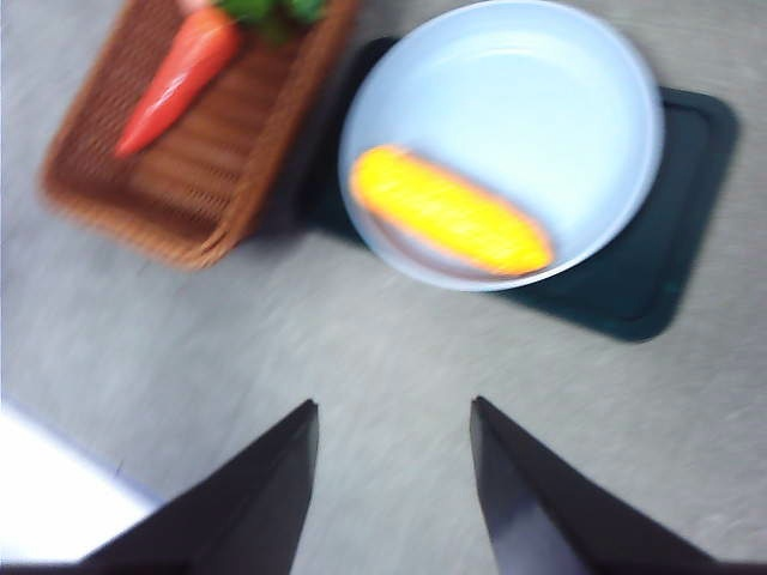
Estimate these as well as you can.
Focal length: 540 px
**How far must the end effector travel sideways and vertically to aim directly at the plate at (x=527, y=97)? Measure in inches. Leave out the unit. Count left and up as positive.**
(-4, +2)

**Left of the end effector or right of it, where's the orange carrot at (x=174, y=78)?**
left

**can u tell if the basket at (x=181, y=168) is left or right of gripper**
left

**Suppose you drive the end effector forward by 6.8 inches. Would you still come up short of the basket at (x=181, y=168)?**
yes

**To center the gripper's aim on the orange carrot at (x=174, y=78), which vertical direction in the camera picture?**
up

